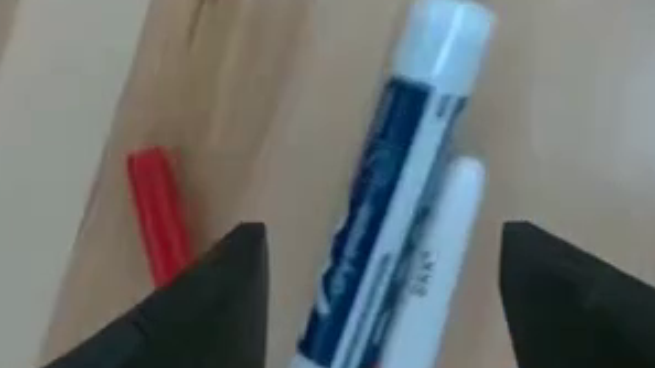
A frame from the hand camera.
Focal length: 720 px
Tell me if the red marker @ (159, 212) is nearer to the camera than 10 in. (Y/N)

Y

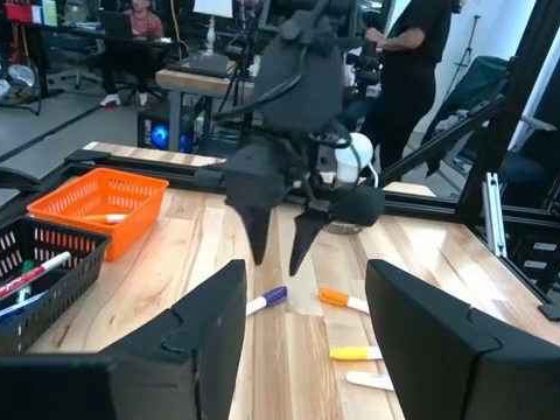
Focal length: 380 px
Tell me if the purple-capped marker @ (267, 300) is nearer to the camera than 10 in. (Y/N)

N

